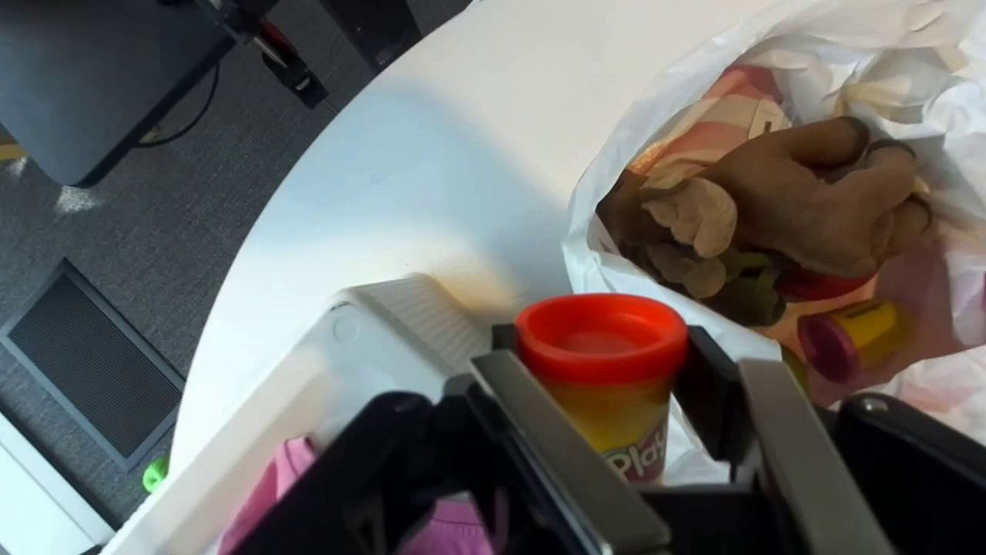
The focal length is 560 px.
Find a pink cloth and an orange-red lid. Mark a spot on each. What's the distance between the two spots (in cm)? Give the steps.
Pink cloth: pixel (460, 529), depth ≈ 29.2 cm
Orange-red lid: pixel (604, 338), depth ≈ 16.3 cm
Gap across the image ≈ 12.2 cm
Depth gap = 29.2 − 16.3 = 12.9 cm
Distance = √(gap across the image² + depth gap²) = √(12.2² + 12.9²) = 17.8 cm
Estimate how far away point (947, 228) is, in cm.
37.5
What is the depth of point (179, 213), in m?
1.248
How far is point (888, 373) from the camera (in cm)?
39.3
